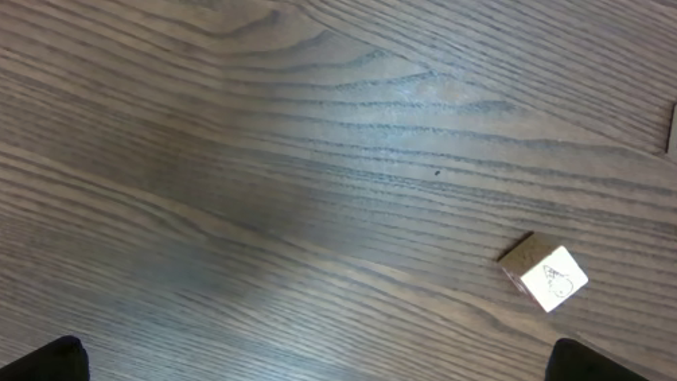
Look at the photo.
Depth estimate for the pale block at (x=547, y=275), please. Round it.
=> 25 cm
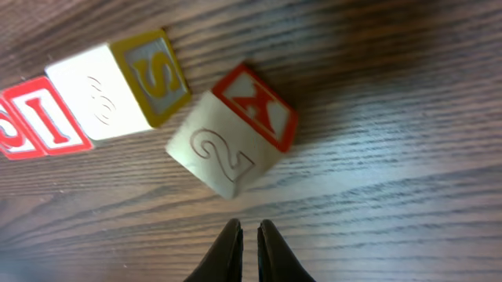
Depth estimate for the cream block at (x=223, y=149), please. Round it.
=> 8 cm
